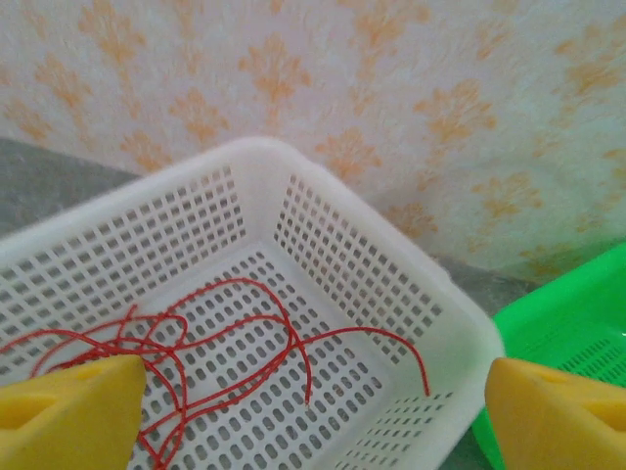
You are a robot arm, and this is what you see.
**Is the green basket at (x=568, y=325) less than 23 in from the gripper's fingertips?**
Yep

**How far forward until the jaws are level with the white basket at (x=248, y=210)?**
10.5 in in the pointing direction.

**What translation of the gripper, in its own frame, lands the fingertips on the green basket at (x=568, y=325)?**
Go 8.6 in right, 5.7 in down and 7.5 in forward.

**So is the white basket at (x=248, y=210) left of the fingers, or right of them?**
My answer: left.

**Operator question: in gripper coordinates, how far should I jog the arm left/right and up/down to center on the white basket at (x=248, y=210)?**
Move 2.6 in left and 2.7 in down.

